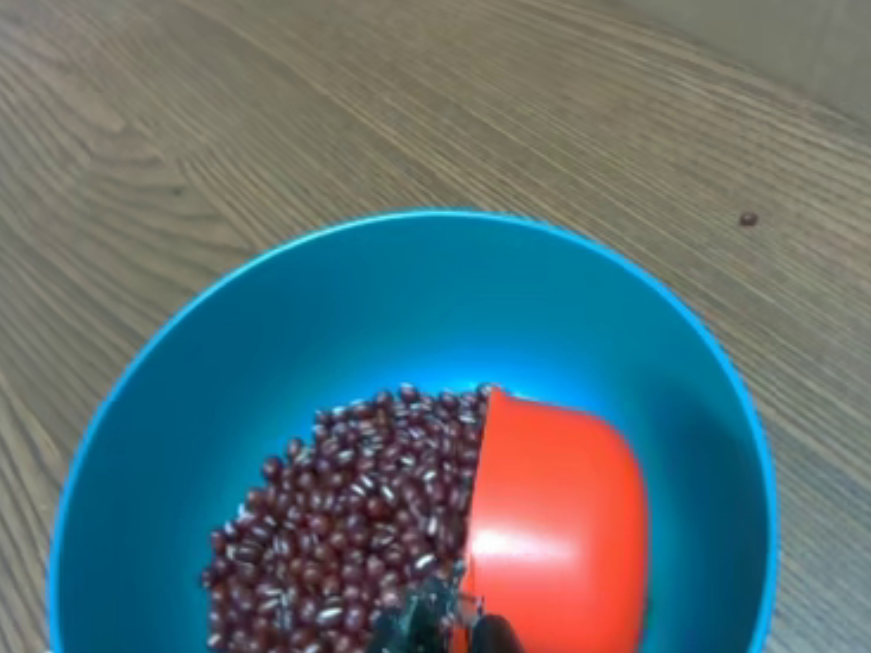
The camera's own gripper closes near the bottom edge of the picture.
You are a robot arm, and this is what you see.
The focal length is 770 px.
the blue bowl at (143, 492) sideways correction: 8.7cm to the left
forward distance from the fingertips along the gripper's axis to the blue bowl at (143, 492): 10.2cm
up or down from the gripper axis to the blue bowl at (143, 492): down
